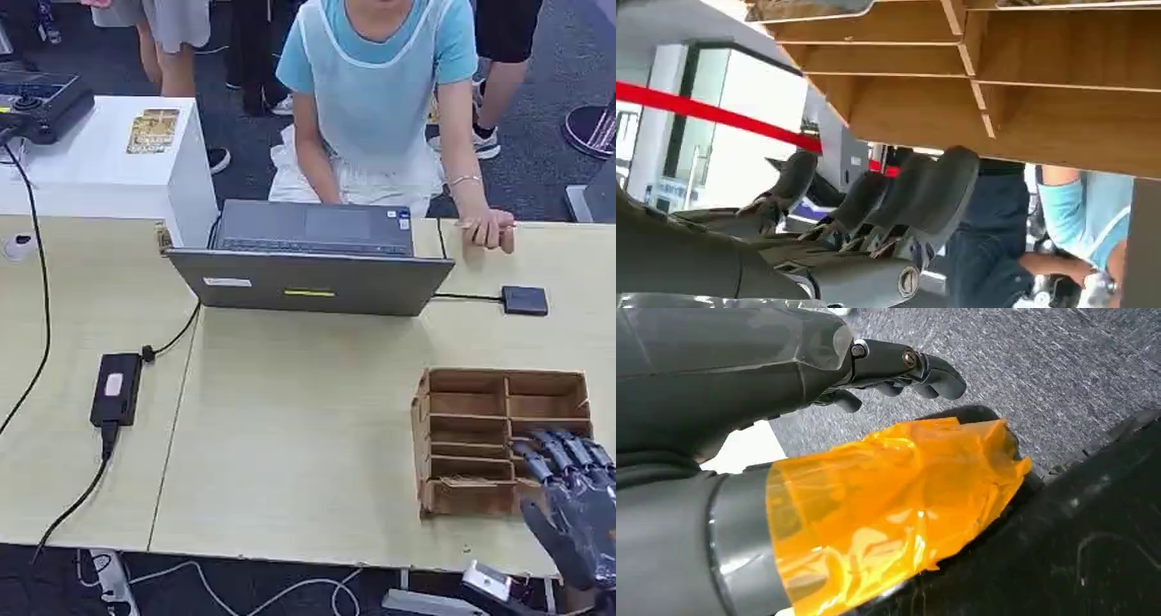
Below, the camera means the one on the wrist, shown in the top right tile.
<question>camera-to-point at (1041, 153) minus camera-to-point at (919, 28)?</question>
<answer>Something like 0.042 m.</answer>
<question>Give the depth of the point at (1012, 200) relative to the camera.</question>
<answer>Its depth is about 1.716 m.</answer>
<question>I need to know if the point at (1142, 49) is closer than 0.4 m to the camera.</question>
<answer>Yes</answer>
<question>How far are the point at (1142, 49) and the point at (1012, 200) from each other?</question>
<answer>Straight line: 1.601 m.</answer>
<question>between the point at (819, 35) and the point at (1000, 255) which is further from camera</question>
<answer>The point at (1000, 255), by depth.</answer>
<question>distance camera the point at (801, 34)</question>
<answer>Approximately 0.220 m.</answer>
